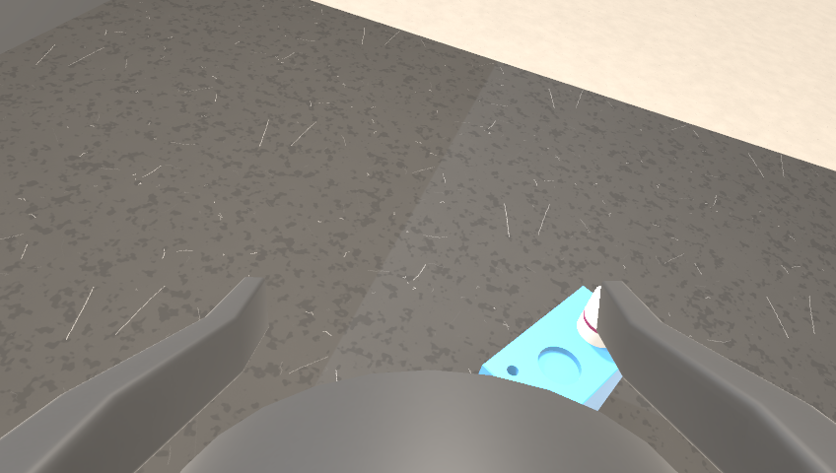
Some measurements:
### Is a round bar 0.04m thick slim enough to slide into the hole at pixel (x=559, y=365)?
no

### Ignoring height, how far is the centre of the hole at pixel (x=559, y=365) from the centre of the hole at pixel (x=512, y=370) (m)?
0.02m

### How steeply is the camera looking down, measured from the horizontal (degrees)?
43°

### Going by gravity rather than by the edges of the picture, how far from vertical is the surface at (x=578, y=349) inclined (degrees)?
89°

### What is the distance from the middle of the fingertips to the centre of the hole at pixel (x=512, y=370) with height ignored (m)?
0.06m

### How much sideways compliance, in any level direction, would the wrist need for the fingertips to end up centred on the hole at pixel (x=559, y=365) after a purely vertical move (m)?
0.08m

